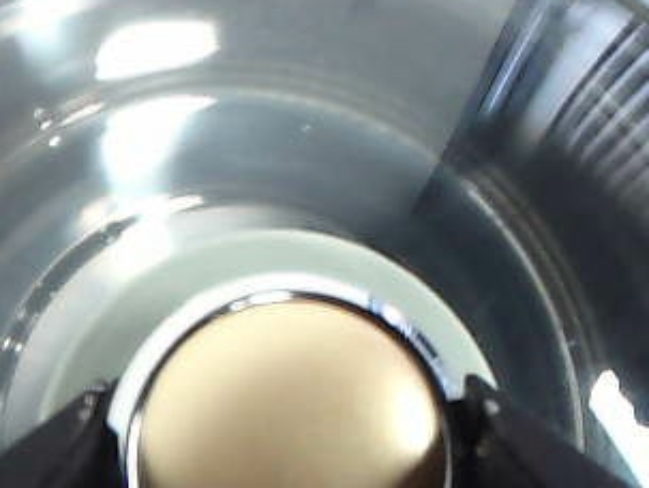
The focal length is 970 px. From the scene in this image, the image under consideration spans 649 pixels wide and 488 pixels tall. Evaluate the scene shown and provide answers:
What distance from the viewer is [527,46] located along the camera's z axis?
189 millimetres

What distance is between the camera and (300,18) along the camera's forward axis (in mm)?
187

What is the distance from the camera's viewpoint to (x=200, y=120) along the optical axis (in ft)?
0.632

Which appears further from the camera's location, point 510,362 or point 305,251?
point 510,362

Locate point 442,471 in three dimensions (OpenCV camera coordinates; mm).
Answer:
(13, 26, 112)

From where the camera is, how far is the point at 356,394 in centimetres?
11.2

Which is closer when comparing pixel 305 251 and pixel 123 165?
pixel 305 251

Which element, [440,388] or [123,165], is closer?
[440,388]

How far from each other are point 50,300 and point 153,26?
0.056m

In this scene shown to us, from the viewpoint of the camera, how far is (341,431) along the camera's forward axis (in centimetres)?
11.1

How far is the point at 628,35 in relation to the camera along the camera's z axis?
0.607 feet

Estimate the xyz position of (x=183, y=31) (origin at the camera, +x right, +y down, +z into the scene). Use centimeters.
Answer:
(-2.7, -4.1, 18.5)

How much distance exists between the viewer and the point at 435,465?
0.112m

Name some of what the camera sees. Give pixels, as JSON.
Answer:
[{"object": "domed glass lid", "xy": [16, 215]}]

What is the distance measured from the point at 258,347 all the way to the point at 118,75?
0.093 metres

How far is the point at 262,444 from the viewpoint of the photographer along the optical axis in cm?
11.0

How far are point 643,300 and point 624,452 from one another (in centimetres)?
3.0

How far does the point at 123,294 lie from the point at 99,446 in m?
0.049
